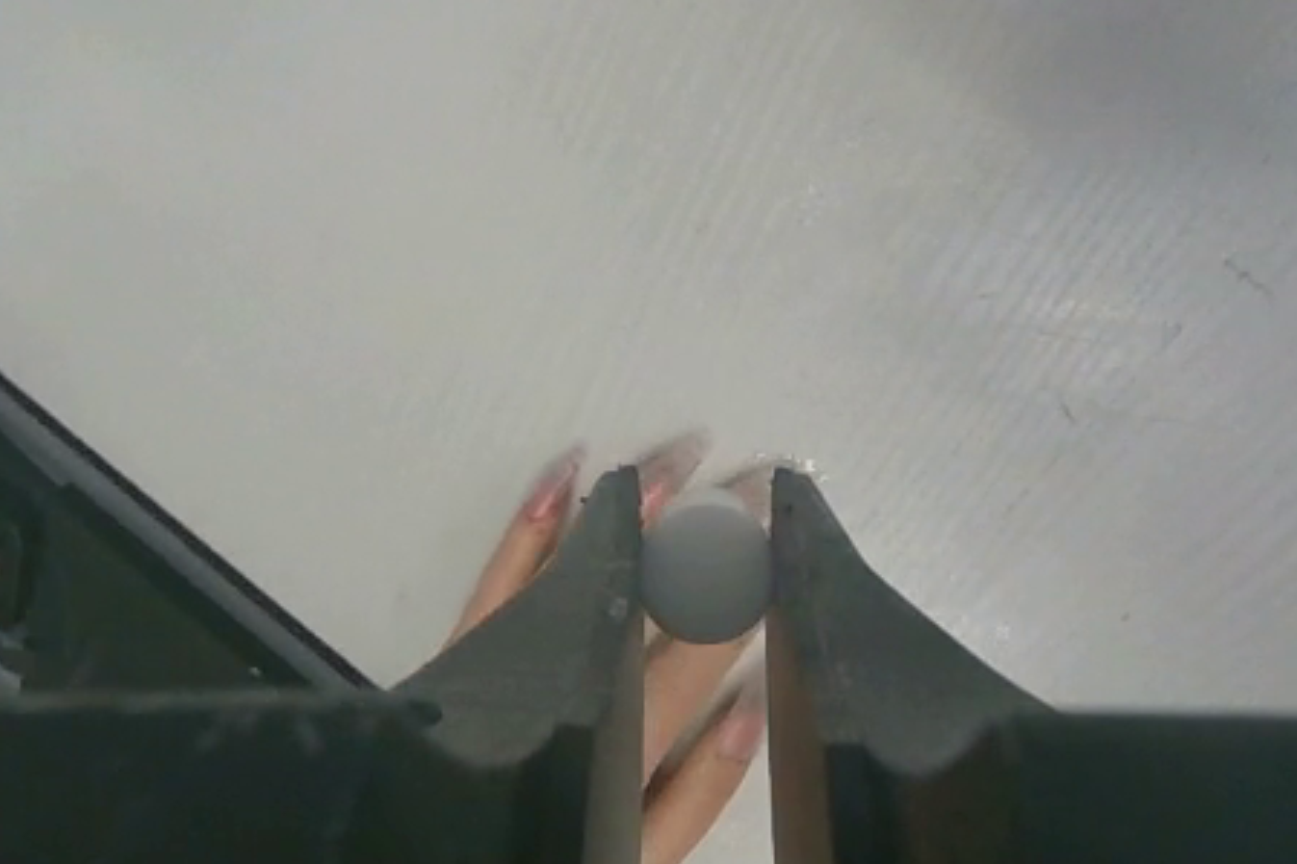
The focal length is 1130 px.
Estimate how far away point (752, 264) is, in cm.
24.4
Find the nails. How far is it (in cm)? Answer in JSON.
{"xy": [553, 489], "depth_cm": 28.9}
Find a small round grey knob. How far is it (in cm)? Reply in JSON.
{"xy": [706, 570], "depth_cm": 12.4}
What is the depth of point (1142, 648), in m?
0.240
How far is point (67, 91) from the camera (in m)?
0.316
